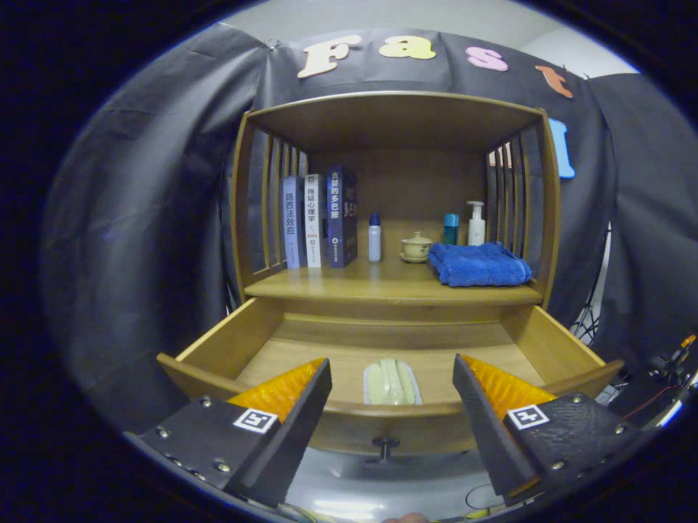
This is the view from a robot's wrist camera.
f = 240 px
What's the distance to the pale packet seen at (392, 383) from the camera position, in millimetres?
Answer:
278 millimetres
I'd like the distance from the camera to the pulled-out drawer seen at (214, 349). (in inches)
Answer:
11.4 inches
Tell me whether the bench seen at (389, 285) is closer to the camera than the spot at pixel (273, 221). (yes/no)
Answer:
yes
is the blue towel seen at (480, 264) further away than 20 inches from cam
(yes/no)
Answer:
no
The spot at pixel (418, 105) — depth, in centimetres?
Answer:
32.9 centimetres
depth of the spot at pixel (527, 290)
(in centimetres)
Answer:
32.9 centimetres
